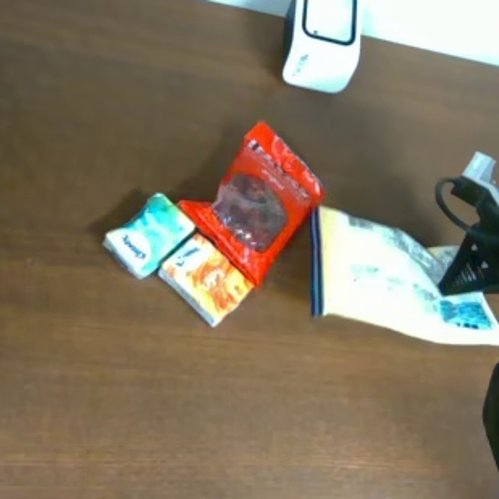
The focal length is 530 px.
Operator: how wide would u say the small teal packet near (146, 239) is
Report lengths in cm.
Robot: 4.8
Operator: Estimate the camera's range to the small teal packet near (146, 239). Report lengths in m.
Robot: 0.486
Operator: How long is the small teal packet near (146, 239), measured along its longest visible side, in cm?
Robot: 7.4
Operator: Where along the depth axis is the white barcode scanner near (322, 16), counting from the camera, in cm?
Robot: 65.7
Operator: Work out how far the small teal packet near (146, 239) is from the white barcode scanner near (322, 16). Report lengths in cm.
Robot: 37.3
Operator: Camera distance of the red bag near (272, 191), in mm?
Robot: 546
